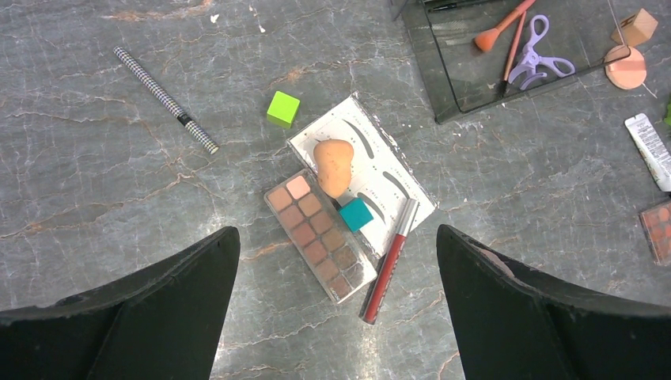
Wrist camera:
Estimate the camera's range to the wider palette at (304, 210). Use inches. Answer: I'd estimate 13.2 in.
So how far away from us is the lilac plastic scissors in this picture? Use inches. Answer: The camera is 15.3 in from the lilac plastic scissors.
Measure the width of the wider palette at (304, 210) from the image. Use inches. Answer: Close to 2.0 in.
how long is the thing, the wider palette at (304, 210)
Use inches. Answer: Around 5.1 in, longest side.
